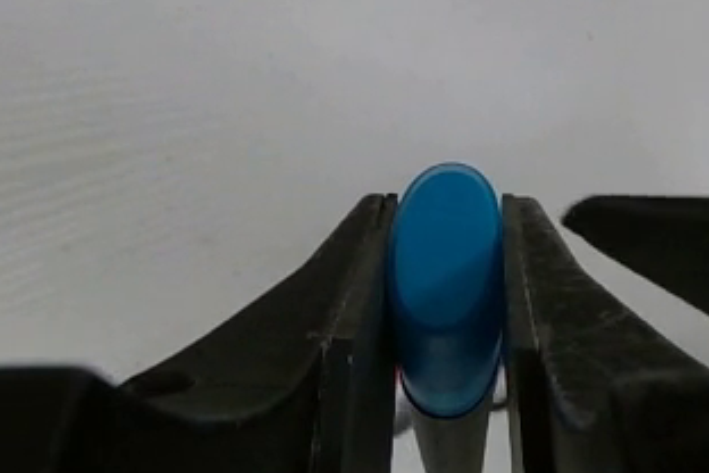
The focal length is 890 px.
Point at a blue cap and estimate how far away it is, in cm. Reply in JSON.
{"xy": [446, 244], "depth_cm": 11.6}
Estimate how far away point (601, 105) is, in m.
0.593
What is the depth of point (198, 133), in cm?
35.5
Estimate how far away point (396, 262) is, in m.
0.112
